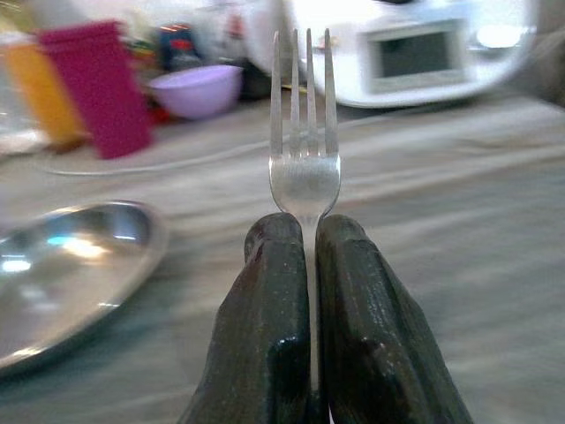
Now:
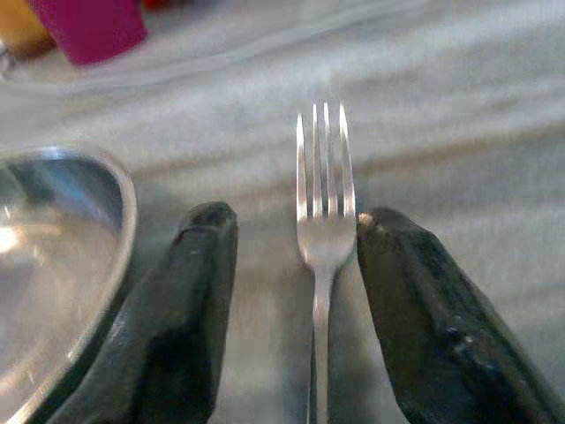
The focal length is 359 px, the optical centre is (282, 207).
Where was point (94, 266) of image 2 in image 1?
[136, 260]
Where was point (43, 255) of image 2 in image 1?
[101, 259]
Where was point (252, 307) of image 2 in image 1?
[227, 273]
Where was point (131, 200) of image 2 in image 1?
[165, 220]
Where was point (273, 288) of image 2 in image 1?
[239, 265]
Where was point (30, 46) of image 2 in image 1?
[65, 145]
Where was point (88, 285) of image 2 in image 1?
[133, 270]
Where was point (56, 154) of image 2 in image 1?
[117, 201]
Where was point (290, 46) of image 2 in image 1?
[255, 151]
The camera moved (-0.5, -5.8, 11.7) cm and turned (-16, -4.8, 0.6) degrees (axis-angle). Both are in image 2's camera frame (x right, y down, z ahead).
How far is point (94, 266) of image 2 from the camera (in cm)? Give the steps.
In image 1: (136, 260)
Lens distortion: small
Without the rotation = (136, 260) rotated by (16, 4.8, -0.6) degrees = (170, 160)
Shift in y = 160 − 266 = -106 px
Pixels from centre = 160 − 207 = -47 px
Depth = (focal length × move down − pixels from centre × move ahead) / shift = (359 × (-5.8) − (-47) × 11.7) / (-106) = (-2082.2 − (-549.9)) / (-106) = -1532.3 / (-106) = 14.5 cm
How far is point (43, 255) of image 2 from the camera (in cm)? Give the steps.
In image 1: (101, 259)
Lens distortion: small
Without the rotation = (101, 259) rotated by (16, 4.8, -0.6) degrees = (138, 160)
Shift in x = 138 − 43 = 95 px
Pixels from centre = 138 − 282 = -144 px
Depth = (focal length × move right − pixels from centre × move ahead) / shift = (359 × (-0.5) − (-144) × 11.7) / 95 = (-179.5 − (-1684.8)) / 95 = 1505.3 / 95 = 15.8 cm
